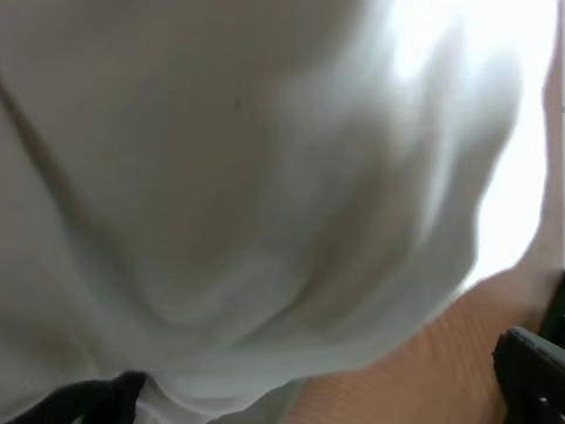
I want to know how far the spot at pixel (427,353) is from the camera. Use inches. 13.8 in
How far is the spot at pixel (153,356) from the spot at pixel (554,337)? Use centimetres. 87.3 cm
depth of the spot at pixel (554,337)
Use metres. 0.734 m
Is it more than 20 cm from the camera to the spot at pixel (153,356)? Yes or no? no
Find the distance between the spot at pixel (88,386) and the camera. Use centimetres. 8.0 cm
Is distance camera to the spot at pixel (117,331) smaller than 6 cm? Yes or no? no
